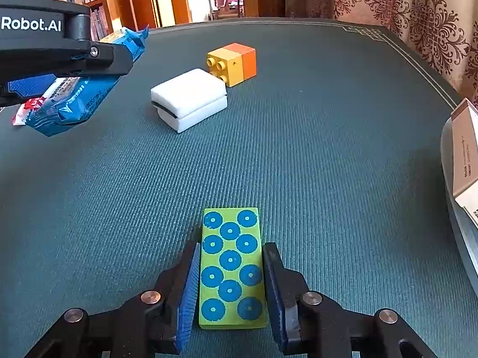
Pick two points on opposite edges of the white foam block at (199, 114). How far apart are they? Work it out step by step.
Actual size ≈ 4.9 cm
Edge pixels: (164, 121), (220, 110)
Size in the image = √((220 − 164)² + (121 − 110)²) = 57 px
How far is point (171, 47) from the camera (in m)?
0.354
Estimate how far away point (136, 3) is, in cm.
111.3
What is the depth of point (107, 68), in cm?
11.8
